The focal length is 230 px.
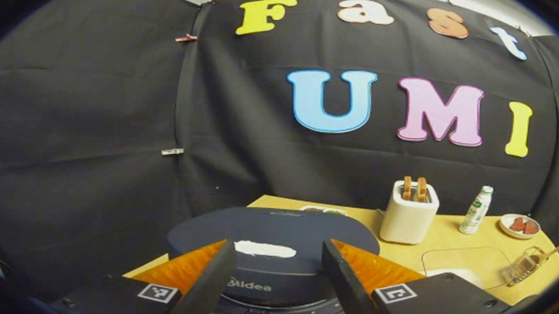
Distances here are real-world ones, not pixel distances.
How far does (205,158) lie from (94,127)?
605 mm

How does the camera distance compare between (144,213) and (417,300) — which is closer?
(417,300)

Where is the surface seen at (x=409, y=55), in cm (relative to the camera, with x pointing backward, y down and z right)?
(-68.5, -46.4, 51.7)

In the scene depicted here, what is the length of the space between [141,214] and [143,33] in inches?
40.49

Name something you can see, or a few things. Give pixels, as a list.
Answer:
- rice cooker (271, 263)

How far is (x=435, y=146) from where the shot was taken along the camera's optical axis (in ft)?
2.402

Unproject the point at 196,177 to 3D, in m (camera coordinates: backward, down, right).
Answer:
(-1.168, 0.130, -0.463)

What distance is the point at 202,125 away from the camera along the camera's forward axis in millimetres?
1092

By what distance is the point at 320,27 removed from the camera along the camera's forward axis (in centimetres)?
78.7

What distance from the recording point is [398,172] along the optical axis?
2.670ft

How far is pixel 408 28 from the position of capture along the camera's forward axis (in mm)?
646

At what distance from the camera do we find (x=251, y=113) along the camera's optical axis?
38.52 inches

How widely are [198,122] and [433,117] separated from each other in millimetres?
1110

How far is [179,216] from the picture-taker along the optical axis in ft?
3.807

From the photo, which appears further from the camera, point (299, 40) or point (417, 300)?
point (299, 40)

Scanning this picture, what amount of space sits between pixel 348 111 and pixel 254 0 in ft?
2.648

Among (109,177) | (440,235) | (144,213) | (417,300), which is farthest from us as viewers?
(144,213)

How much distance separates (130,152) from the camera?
33.61 inches
